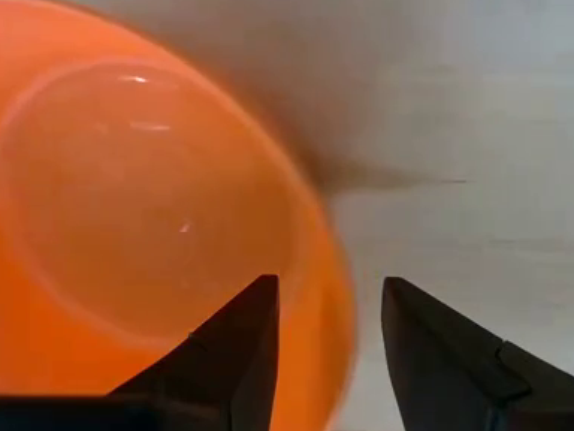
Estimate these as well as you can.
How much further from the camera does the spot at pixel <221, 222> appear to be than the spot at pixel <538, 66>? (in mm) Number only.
26
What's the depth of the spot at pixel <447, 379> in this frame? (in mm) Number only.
73
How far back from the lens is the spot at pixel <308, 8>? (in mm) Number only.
114
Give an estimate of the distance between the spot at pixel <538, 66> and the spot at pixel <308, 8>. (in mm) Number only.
55
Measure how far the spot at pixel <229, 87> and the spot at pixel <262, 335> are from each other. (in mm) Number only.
69
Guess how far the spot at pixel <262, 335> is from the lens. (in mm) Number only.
76
